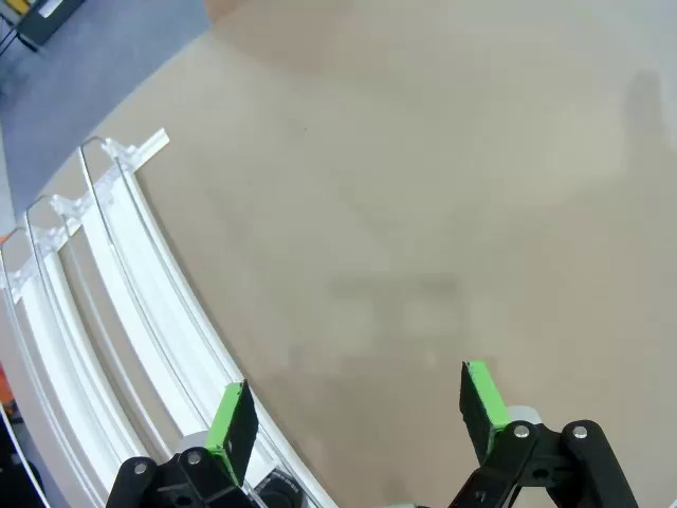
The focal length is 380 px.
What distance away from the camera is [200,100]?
0.283 metres

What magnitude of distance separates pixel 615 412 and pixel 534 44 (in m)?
0.292

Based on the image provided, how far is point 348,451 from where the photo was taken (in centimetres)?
23.6

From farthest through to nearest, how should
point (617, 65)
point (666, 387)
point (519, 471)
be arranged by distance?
point (617, 65) > point (666, 387) > point (519, 471)

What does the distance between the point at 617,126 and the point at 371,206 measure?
0.211 metres

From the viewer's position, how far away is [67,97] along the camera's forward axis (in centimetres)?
127.6

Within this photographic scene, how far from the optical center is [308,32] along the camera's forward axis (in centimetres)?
27.8

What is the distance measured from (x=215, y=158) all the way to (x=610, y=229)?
300mm

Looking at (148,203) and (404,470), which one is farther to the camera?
(148,203)

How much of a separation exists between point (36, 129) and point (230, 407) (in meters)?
1.983

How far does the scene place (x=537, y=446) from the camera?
9.0 cm

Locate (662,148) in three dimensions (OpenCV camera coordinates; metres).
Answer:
(0.261, -0.103, 0.226)

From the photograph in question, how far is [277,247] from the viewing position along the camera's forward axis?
259mm

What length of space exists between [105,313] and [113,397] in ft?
0.227

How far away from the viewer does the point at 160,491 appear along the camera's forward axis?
8.4 centimetres

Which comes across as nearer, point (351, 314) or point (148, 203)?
point (351, 314)

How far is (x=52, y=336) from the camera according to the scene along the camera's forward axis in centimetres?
27.7

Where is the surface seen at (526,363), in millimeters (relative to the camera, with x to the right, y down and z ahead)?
(118, 59, 227)

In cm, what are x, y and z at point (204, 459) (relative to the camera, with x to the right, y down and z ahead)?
(-3.9, 5.1, 9.2)

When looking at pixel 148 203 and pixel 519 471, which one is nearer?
pixel 519 471

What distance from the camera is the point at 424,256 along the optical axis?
245mm

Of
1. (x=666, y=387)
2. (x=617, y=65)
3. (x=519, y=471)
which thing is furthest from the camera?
(x=617, y=65)

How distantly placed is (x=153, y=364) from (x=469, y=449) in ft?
0.766
